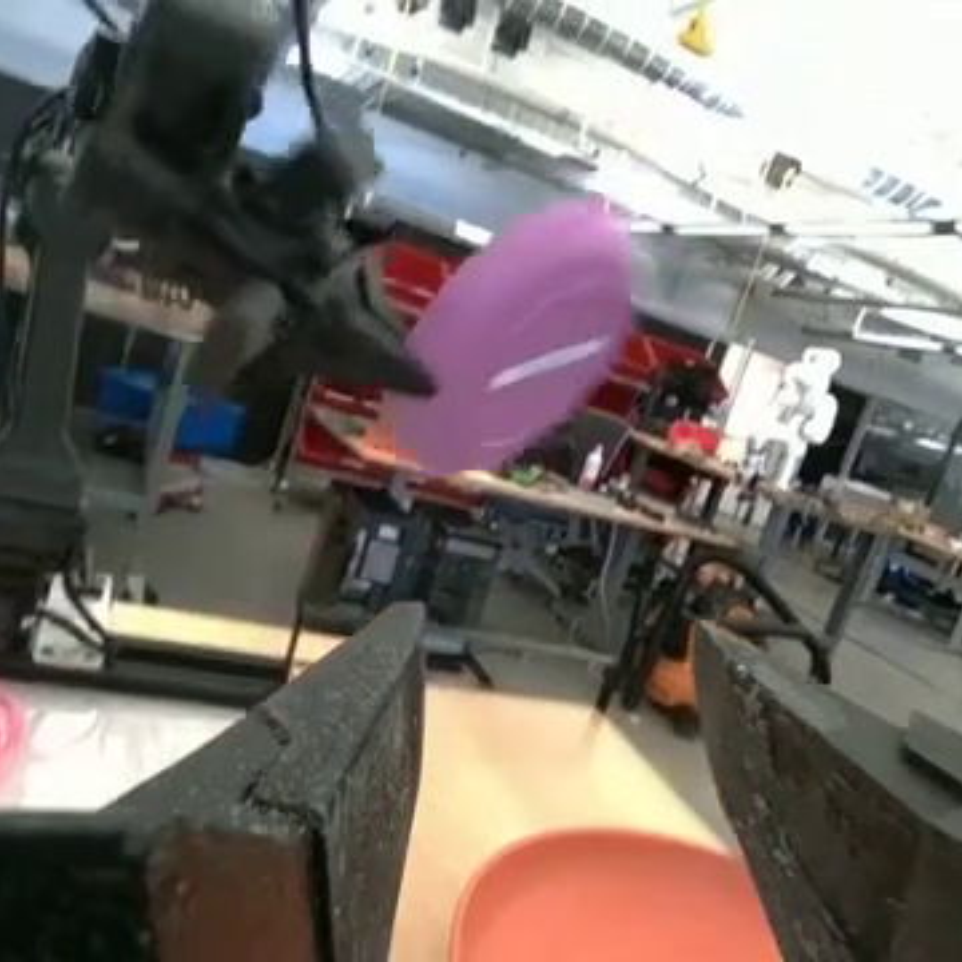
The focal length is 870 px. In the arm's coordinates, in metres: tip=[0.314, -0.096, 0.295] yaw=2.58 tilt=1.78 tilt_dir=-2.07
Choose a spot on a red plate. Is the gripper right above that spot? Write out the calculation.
Red plate: pixel (623, 904)
Where the gripper would land: below the picture
Error right in the picture ≈ 0.093 m
Error up in the picture ≈ 0.184 m
Picture right, in the arm's axes = (cos(yaw), sin(yaw)) = (cos(2.58), sin(2.58)) = (-0.846, 0.533)
Picture up, in the arm's axes = (-sin(yaw), cos(yaw)) = (-0.533, -0.846)
Move = error right * picture right + error up * picture up = 0.093 * (-0.846, 0.533) + 0.184 * (-0.533, -0.846) = (-0.177, -0.106) m
New position = tip + move = (0.314, -0.096) + (-0.177, -0.106) = (0.137, -0.202) m
Distance to move = sqrt((-0.177)^2 + (-0.106)^2) = 0.206 m
Lined up (within 0.02 m)? 0.206 >= 0.02, so no
